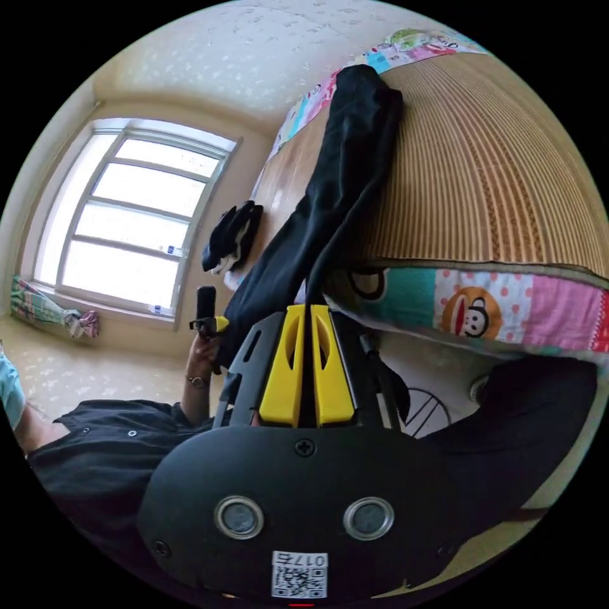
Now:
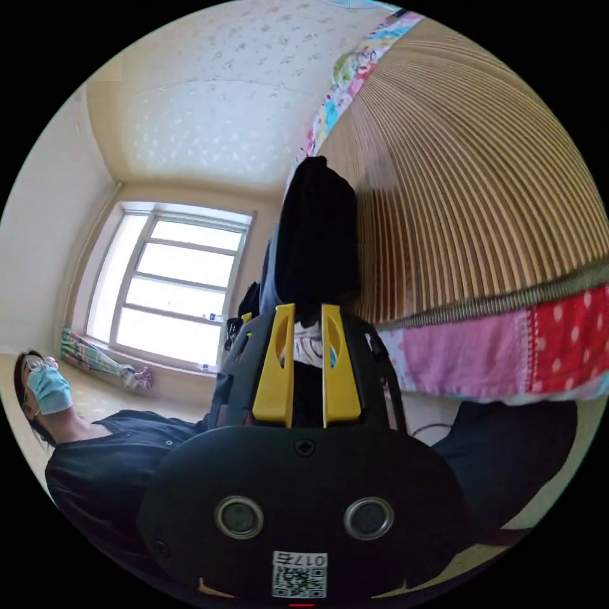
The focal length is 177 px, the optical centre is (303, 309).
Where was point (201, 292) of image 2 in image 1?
[161, 220]
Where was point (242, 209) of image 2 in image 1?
[226, 133]
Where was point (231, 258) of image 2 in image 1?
[202, 185]
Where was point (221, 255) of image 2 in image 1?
[190, 181]
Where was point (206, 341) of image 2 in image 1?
[161, 278]
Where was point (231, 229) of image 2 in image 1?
[209, 154]
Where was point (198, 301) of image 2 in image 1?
[157, 231]
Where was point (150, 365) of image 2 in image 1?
[96, 308]
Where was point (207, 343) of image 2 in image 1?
[161, 281]
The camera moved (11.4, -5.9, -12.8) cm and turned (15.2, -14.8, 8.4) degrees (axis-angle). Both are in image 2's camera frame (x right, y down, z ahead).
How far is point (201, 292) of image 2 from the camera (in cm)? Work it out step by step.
In image 1: (161, 220)
Lens distortion: too large to triangulate
Depth ≈ 164.0 cm
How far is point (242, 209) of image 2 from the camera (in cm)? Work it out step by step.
In image 1: (226, 133)
Lens distortion: too large to triangulate
Depth ≈ 172.0 cm
